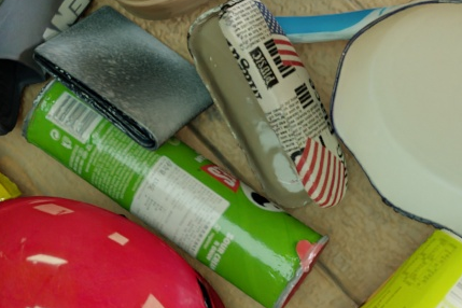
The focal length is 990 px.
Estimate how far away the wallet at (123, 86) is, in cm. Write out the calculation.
Opposite edges: (68, 27), (189, 122)
Real size ≈ 11.5 cm
Apparent size = √((189 − 68)² + (122 − 27)²) = 154 px
Distance = focal length × real size / apparent size = 990 × 11.5 / 154 = 73.9 cm
